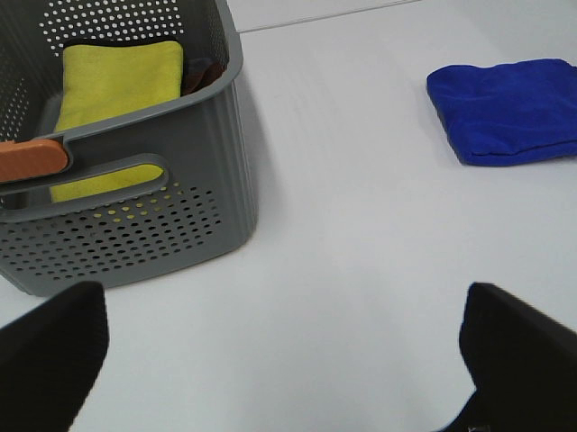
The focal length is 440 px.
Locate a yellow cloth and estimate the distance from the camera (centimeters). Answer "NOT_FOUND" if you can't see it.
(x=118, y=82), 52.3 cm
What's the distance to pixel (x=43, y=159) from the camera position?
~26.5 cm.
